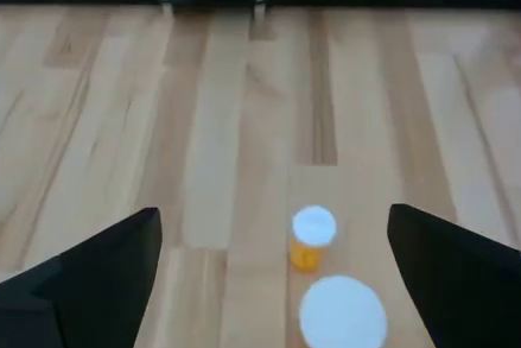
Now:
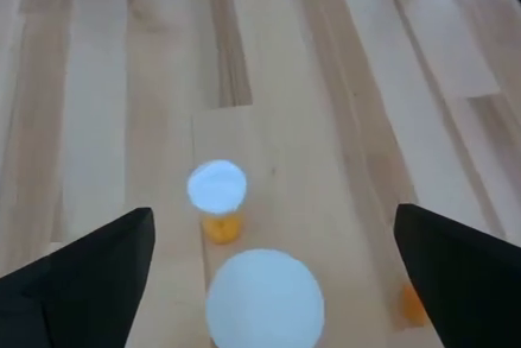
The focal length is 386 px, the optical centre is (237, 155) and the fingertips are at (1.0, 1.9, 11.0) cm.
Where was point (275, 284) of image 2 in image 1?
[352, 303]
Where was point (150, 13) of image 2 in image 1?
[263, 79]
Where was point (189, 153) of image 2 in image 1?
[285, 196]
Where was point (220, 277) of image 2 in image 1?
[309, 295]
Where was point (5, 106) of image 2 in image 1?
[147, 135]
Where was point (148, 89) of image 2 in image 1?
[257, 140]
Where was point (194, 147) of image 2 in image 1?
[290, 192]
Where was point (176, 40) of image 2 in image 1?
[281, 104]
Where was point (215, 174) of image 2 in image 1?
[315, 216]
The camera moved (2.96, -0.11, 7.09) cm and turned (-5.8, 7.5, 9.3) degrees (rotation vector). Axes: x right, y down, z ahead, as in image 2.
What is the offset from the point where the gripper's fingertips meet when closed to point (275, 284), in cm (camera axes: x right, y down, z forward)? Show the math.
Match in image 1: (352, 303)
Lens distortion: small
With the camera's turn undone = (352, 303) rotated by (5.8, -7.5, -9.3) degrees = (314, 241)
Shift in y = 241 - 284 = -43 px
Pixels from centre = 241 - 155 = 86 px
Depth = (focal length · move down - pixels from centre · move ahead) / shift = (386 · (-0.11) - 86 · 7.09) / (-43) = (-42.46 - 609.74) / (-43) = -652.2 / (-43) = 15.2 cm
Right of the camera = (x - centre x) · depth / focal length = (275 - 237) · 15.2 / 386 = 1.5 cm
Down from the camera = (y - centre y) · depth / focal length = (284 - 155) · 15.2 / 386 = 5.1 cm
From the fingertips = (right, down, depth) - fingertips = (1.5, 5.1, 15.2) - (1.0, 1.9, 11.0) = (0.5, 3.2, 4.2) cm
Between the fingers? no
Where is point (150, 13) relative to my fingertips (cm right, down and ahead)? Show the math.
Match in image 1: (263, 79)
Lens distortion: small
With the camera's turn undone = (263, 79) rotated by (5.8, -7.5, -9.3) degrees = (196, 38)
Shift in x = 196 - 150 = 46 px
Pixels from centre = 196 - 237 = -41 px
Depth = (focal length · move right - pixels from centre · move ahead) / shift = (386 · 2.96 - (-41) · 7.09) / 46 = (1142.56 - (-290.69)) / 46 = 1433.25 / 46 = 31.2 cm
Right of the camera = (x - centre x) · depth / focal length = (150 - 237) · 31.2 / 386 = -7.0 cm
Down from the camera = (y - centre y) · depth / focal length = (13 - 155) · 31.2 / 386 = -11.5 cm
From the fingertips = (right, down, depth) - fingertips = (-7.0, -11.5, 31.2) - (1.0, 1.9, 11.0) = (-8.0, -13.4, 20.2) cm
Between the fingers? no
